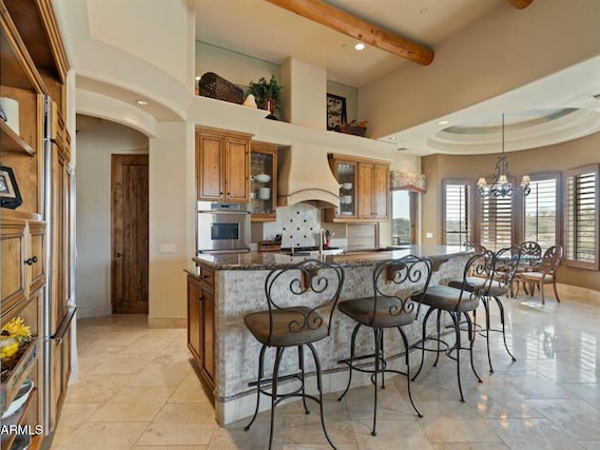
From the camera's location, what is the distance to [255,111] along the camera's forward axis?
4.39 metres

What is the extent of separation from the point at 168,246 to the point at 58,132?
219cm

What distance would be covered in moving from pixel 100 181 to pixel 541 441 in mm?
5475

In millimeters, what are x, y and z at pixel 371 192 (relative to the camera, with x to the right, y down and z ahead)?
(1416, -646, 6382)

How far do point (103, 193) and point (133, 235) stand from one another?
0.72m

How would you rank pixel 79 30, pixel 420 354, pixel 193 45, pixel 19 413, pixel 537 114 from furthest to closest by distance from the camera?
1. pixel 537 114
2. pixel 193 45
3. pixel 420 354
4. pixel 79 30
5. pixel 19 413

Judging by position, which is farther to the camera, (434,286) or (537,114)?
(537,114)

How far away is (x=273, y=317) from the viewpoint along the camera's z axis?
2.13m

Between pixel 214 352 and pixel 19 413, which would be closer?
pixel 19 413

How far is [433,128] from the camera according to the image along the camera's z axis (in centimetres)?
535

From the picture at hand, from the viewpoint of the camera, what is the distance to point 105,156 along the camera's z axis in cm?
469

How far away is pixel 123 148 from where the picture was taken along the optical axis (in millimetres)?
4726

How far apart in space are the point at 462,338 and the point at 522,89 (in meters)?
3.04

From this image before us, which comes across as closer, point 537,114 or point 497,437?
point 497,437

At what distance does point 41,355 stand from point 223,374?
1.04m

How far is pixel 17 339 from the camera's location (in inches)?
57.5

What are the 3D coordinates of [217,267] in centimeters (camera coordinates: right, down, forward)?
(-54, 28, 215)

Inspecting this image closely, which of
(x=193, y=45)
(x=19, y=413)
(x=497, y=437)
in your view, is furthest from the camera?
(x=193, y=45)

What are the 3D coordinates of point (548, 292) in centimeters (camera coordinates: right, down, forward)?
(485, 131, 627)

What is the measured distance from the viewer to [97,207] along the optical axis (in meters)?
4.67

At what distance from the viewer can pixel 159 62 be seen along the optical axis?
3159mm

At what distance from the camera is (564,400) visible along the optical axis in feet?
8.00

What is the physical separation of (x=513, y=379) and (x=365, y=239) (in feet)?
13.3
